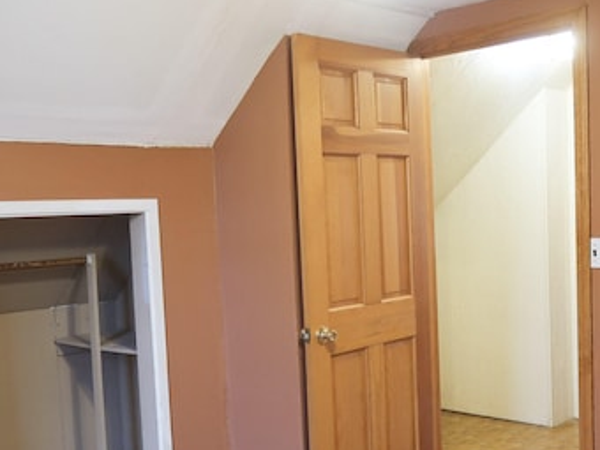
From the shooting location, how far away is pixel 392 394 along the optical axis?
351 cm

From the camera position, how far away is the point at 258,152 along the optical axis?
3.44 m

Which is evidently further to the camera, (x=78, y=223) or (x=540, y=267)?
(x=540, y=267)

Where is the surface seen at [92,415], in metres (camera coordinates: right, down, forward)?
(-0.98, 0.91, 4.07)

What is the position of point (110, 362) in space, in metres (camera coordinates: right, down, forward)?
(-0.91, 0.67, 4.15)

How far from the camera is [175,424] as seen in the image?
3.50 metres

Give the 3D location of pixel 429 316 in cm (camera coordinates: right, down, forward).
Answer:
(58, 41, 372)

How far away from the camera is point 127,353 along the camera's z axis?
145 inches

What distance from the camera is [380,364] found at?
3455mm

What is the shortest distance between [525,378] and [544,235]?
0.82m

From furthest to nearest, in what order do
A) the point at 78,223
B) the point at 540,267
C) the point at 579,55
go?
1. the point at 540,267
2. the point at 78,223
3. the point at 579,55

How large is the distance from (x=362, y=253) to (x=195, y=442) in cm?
106

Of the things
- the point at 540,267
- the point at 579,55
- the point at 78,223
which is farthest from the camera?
the point at 540,267

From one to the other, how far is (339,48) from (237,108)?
1.60 feet

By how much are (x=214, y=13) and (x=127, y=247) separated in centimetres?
133

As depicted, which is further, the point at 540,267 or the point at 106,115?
the point at 540,267

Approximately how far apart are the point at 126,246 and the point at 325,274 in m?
1.13

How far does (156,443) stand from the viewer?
3448 mm

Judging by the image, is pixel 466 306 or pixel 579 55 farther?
pixel 466 306

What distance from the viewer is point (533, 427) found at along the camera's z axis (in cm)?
459

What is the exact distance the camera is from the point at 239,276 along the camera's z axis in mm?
3566

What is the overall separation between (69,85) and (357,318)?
1367 mm

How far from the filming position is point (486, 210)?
4799 millimetres
